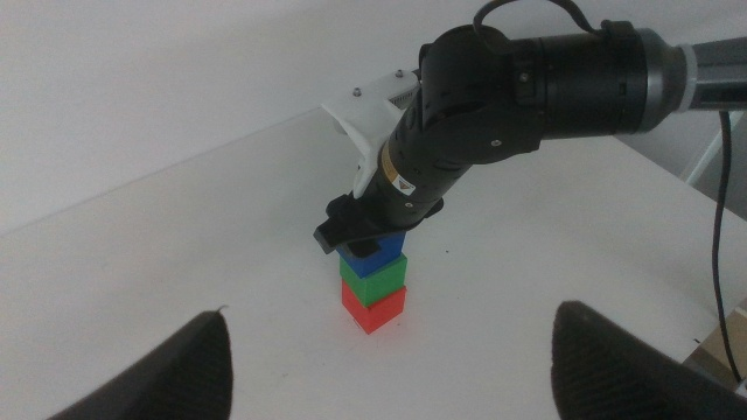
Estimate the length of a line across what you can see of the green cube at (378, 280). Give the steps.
Actual size ≈ 6.2 cm
Endpoints: (345, 282), (404, 279)
Size in pixels = sqrt((404 - 345)^2 + (282 - 279)^2) = 59 px
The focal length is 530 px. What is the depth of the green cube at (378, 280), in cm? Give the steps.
Distance = focal length * actual size / size in pixels = 530 * 6.2 / 59 = 55.7 cm
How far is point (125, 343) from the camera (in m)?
0.57
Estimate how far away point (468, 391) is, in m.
0.54
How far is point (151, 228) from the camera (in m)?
0.68
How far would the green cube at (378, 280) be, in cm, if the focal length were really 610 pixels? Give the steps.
Distance = focal length * actual size / size in pixels = 610 * 6.2 / 59 = 64.1 cm
